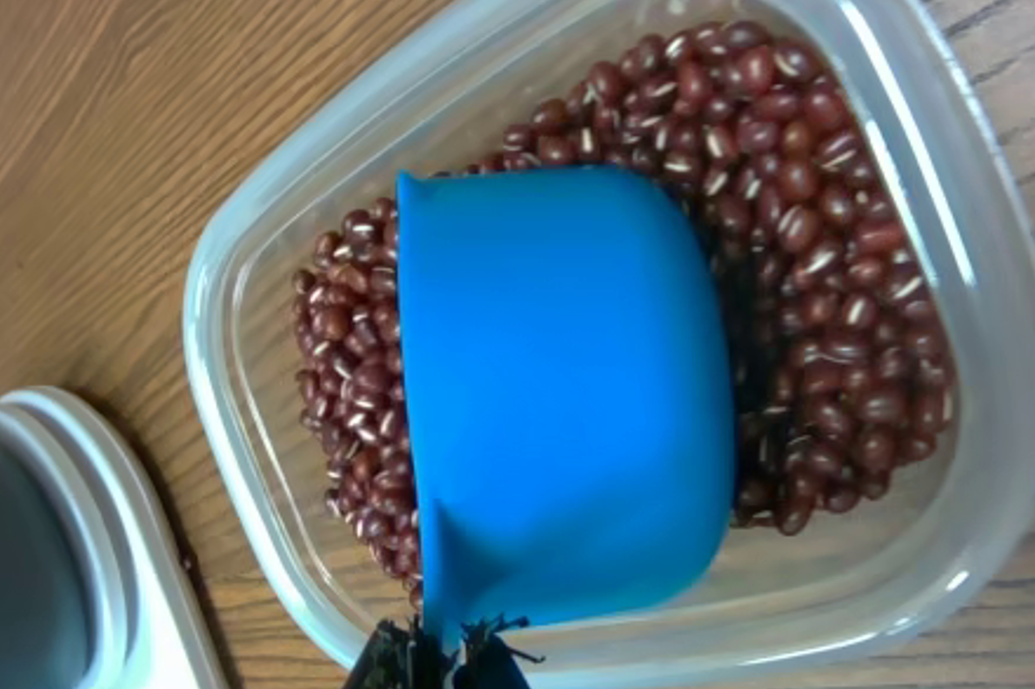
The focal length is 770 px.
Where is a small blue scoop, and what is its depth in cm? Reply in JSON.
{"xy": [568, 386], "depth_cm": 11.2}
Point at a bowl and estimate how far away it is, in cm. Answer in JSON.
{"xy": [808, 598], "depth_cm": 11.8}
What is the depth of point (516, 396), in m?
0.111
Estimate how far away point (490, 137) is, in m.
0.153
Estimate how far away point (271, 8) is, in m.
0.240
